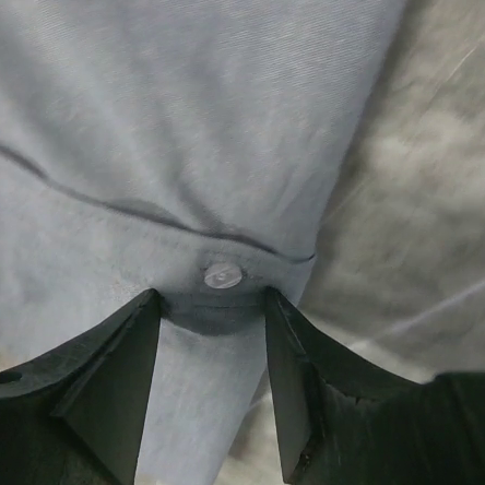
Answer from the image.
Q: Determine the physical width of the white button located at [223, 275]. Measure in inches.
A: 0.6 in
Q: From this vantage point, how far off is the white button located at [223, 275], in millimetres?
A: 153 mm
